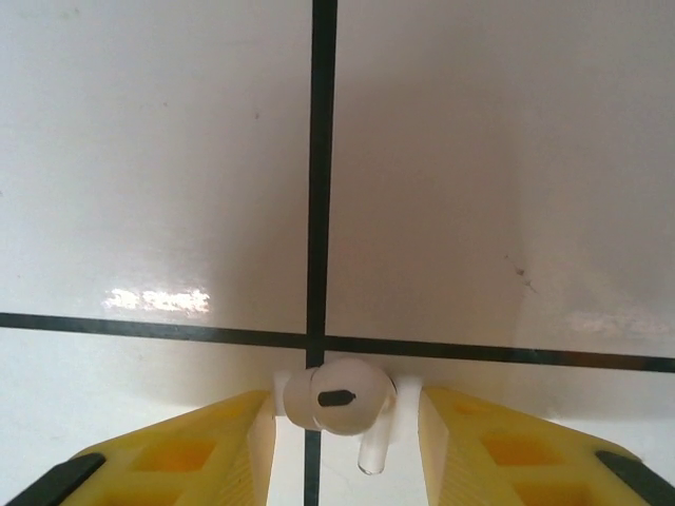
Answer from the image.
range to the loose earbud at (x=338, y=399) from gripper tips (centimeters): 1.4
